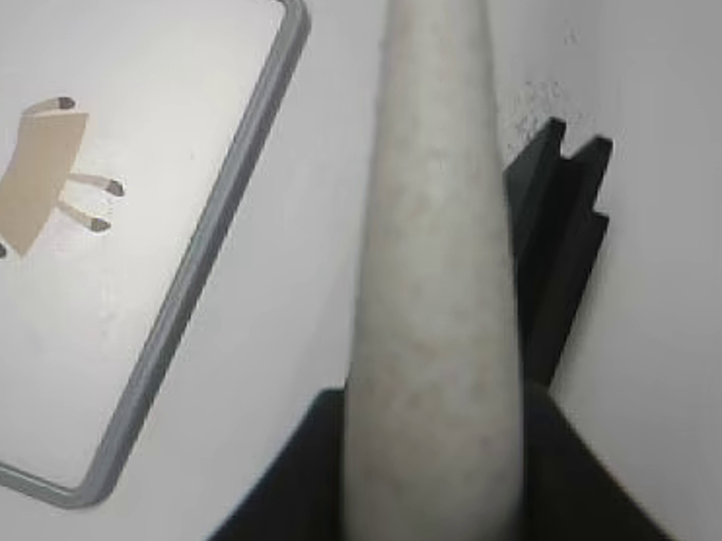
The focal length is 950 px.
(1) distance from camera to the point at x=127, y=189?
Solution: Approximately 40.6 cm.
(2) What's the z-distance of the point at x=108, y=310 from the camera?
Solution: Looks like 40.3 cm.
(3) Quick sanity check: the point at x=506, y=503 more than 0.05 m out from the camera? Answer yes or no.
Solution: yes
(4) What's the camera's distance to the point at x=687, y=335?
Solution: Estimated at 40.2 cm.
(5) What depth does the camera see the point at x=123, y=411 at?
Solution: I'd estimate 40.0 cm.
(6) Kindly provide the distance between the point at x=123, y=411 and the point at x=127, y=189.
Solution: That's roughly 9.1 cm.
